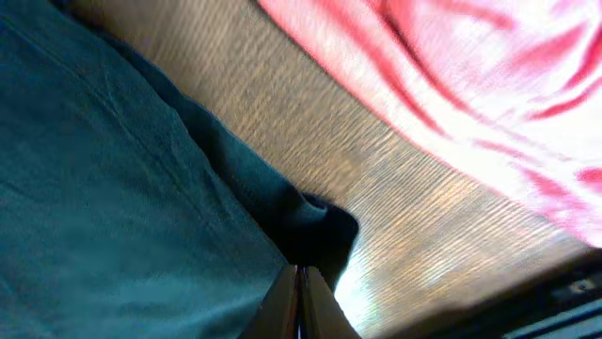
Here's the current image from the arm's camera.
[request] Tell me the distance from the camera to the spot at (x=401, y=146).
[A] 8.1 centimeters
[B] 14.4 centimeters
[reply] [B]
[request] what is distance of the spot at (x=206, y=81) to the camera
[A] 7.7 centimeters
[B] 14.0 centimeters
[reply] [B]
[request] Find the depth of the spot at (x=418, y=50).
[A] 10.5 centimeters
[B] 16.1 centimeters
[C] 37.7 centimeters
[D] 24.7 centimeters
[reply] [A]
[request] Find the distance between the spot at (x=140, y=168) and the camera.
[A] 17.7 centimeters
[B] 35.1 centimeters
[C] 8.9 centimeters
[D] 69.5 centimeters
[reply] [A]
[request] How far away does the spot at (x=89, y=174) sit from the point where this was shot?
[A] 11.0 centimeters
[B] 31.3 centimeters
[C] 52.9 centimeters
[D] 18.6 centimeters
[reply] [D]
[request] Could you tell me how far apart the spot at (x=401, y=146) and the spot at (x=309, y=163) really are?
[A] 4.5 centimeters
[B] 7.3 centimeters
[reply] [A]
[request] Say the depth of the spot at (x=309, y=163).
[A] 27.8 centimeters
[B] 15.7 centimeters
[reply] [B]
